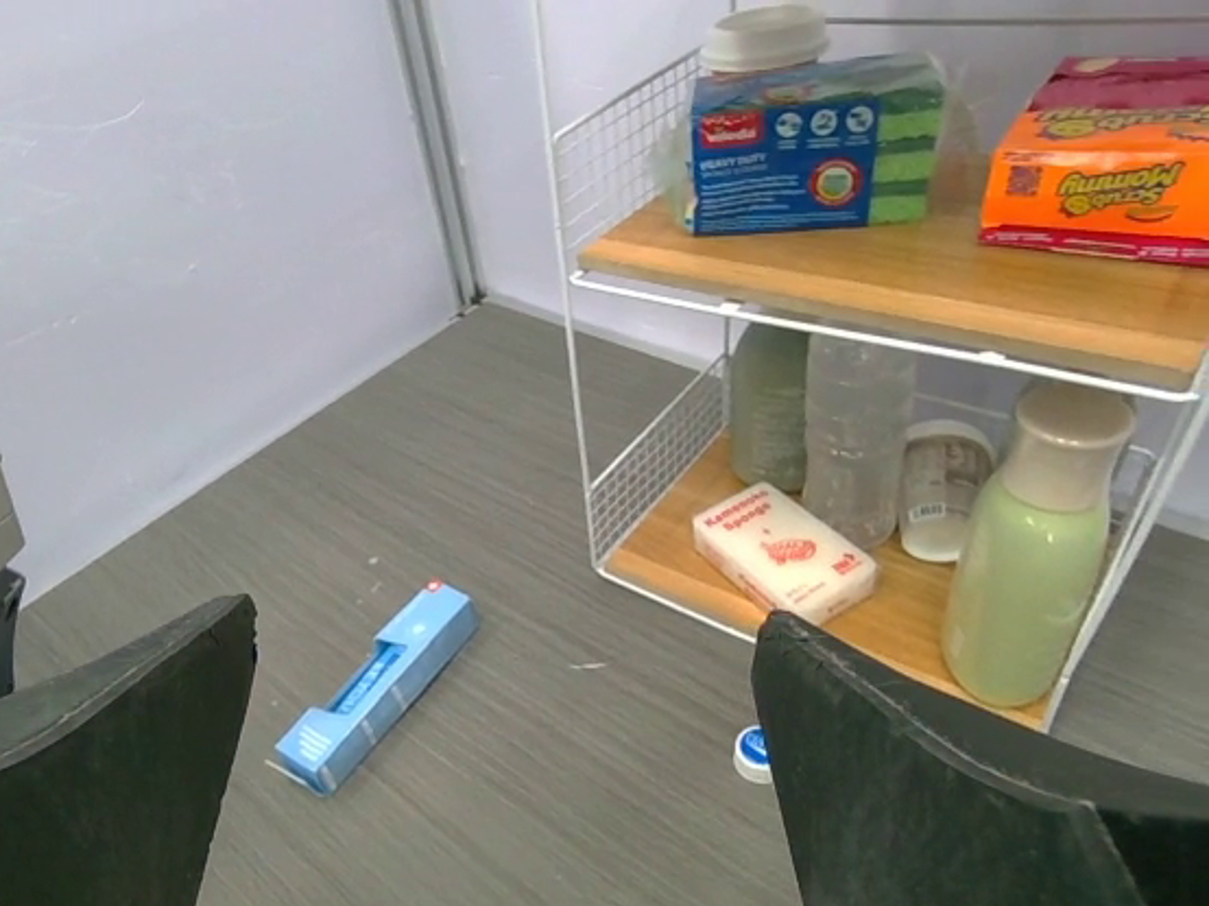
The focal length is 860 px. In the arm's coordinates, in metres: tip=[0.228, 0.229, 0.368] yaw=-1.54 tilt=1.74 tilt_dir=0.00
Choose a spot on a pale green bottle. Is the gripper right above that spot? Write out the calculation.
Pale green bottle: at (1042, 518)
Going straight down, the gripper lands: below the picture
Gap right in the picture ≈ 0.231 m
Gap up in the picture ≈ 0.215 m
Picture right, in the arm's axes = (cos(yaw), sin(yaw)) = (cos(-1.54), sin(-1.54)) = (0.031, -1.000)
Picture up, in the arm's axes = (-sin(yaw), cos(yaw)) = (1.000, 0.031)
Move = gap right * picture right + gap up * picture up = 0.231 * (0.031, -1.000) + 0.215 * (1.000, 0.031) = (0.222, -0.224) m
Goal = tip + move = (0.228, 0.229) + (0.222, -0.224) = (0.450, 0.005) m
Distance to move = sqrt(0.222^2 + (-0.224)^2) = 0.315 m
Lined up (within 0.02 m)? 0.315 >= 0.02, so no
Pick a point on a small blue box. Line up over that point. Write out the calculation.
Small blue box: at (332, 736)
Going straight down, the gripper lands: below the picture
Gap right in the picture ≈ -0.165 m
Gap up in the picture ≈ 0.218 m
Picture right, in the arm's axes = (cos(yaw), sin(yaw)) = (cos(-1.54), sin(-1.54)) = (0.031, -1.000)
Picture up, in the arm's axes = (-sin(yaw), cos(yaw)) = (1.000, 0.031)
Move = gap right * picture right + gap up * picture up = -0.165 * (0.031, -1.000) + 0.218 * (1.000, 0.031) = (0.213, 0.172) m
Goal = tip + move = (0.228, 0.229) + (0.213, 0.172) = (0.441, 0.401) m
Distance to move = sqrt(0.213^2 + 0.172^2) = 0.274 m
Lined up before moving (within 0.02 m)? 0.274 >= 0.02, so no
